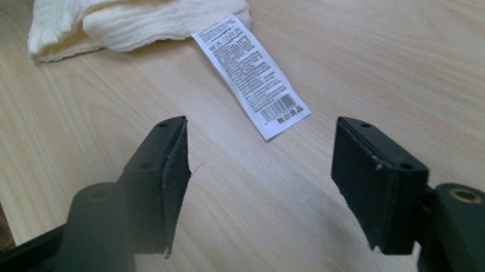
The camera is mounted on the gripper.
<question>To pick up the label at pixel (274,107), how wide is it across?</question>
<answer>31 mm</answer>
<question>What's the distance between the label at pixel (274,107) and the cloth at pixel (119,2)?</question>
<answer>131 mm</answer>
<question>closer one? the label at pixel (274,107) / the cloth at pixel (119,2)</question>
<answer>the label</answer>
